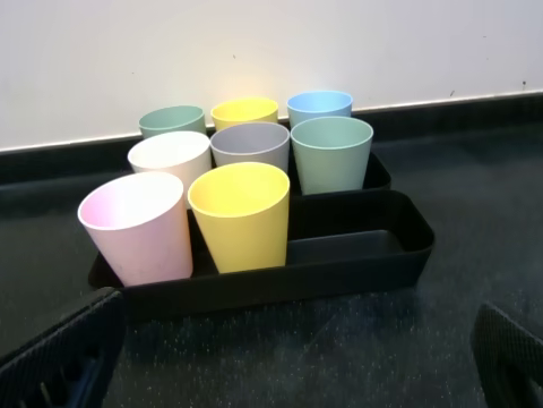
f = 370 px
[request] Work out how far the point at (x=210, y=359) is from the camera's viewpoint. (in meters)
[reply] That's 0.259 m.
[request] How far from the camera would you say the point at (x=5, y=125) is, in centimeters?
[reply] 53.9 cm from the camera.
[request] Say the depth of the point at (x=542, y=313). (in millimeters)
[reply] Close to 264 mm.
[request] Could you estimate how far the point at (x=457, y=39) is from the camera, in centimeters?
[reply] I'd estimate 50.7 cm.
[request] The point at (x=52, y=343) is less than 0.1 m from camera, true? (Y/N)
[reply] Y.
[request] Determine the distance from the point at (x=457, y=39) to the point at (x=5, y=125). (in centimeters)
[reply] Just about 66.2 cm.
